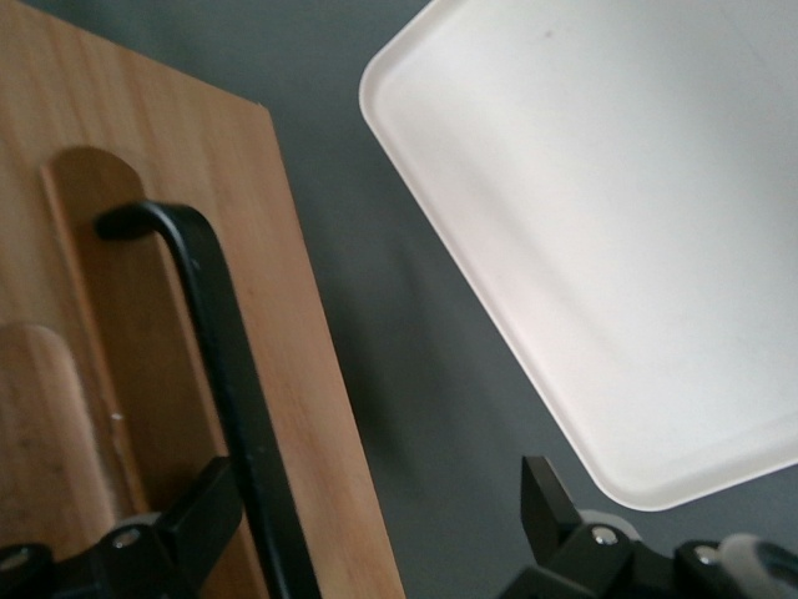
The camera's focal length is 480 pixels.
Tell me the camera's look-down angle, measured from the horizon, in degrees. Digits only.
66
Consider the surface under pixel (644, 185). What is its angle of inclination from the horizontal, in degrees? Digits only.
1
